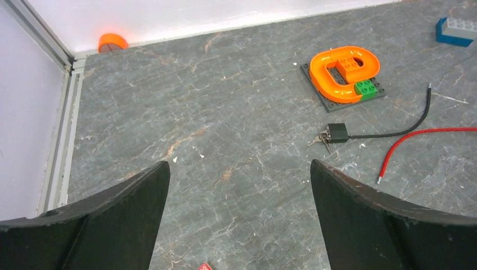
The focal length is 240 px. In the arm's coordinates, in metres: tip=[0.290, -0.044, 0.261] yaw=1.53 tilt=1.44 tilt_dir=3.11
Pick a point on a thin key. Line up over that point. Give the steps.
Thin key: pixel (316, 140)
Where the gripper would land: (248, 237)
Error right in the image ≈ 0.126 m
Error up in the image ≈ 0.160 m
Image right, in the arm's axes = (cos(yaw), sin(yaw)) = (cos(1.53), sin(1.53)) = (0.041, 0.999)
Image up, in the arm's axes = (-sin(yaw), cos(yaw)) = (-0.999, 0.041)
Move = error right × image right + error up × image up = 0.126 × (0.041, 0.999) + 0.160 × (-0.999, 0.041) = (-0.155, 0.132) m
Goal = tip + move = (0.290, -0.044) + (-0.155, 0.132) = (0.135, 0.088) m
Length of the move = √((-0.155)² + 0.132²) = 0.204 m
Lined up before moving (within 0.02 m)? 0.204 ≥ 0.02, so no
